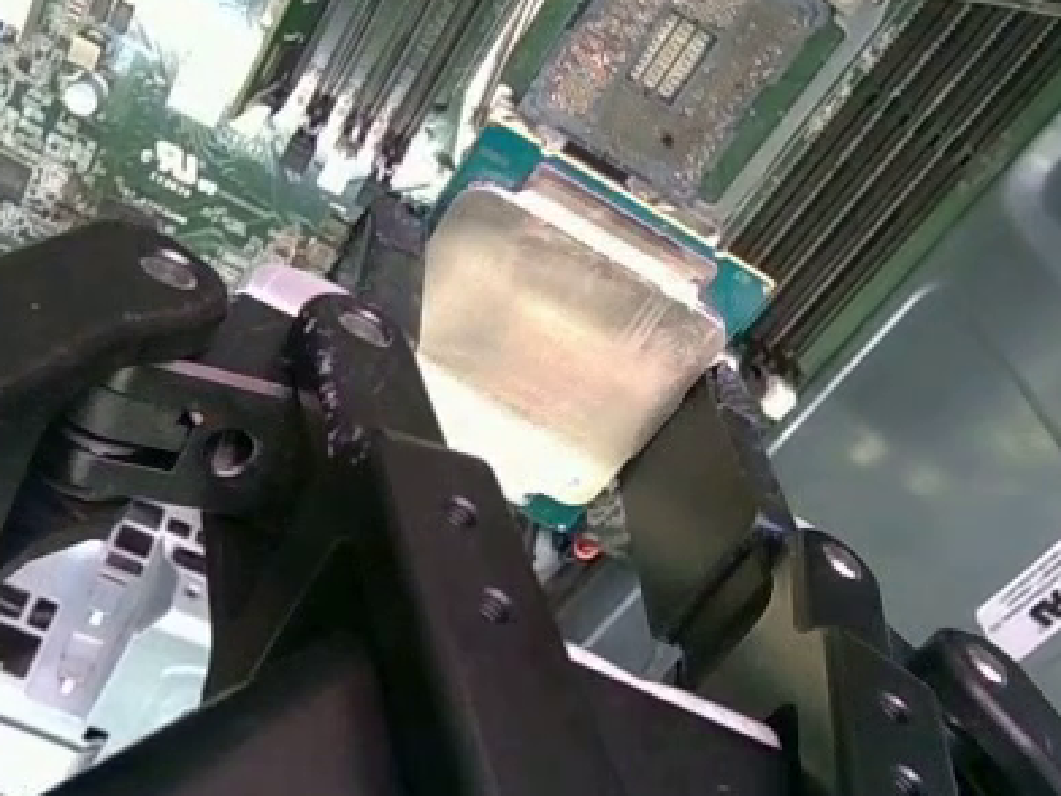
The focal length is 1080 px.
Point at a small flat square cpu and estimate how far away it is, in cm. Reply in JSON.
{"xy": [548, 301], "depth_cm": 14.1}
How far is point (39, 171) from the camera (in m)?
0.279
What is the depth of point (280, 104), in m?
0.260
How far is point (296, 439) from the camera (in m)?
0.108
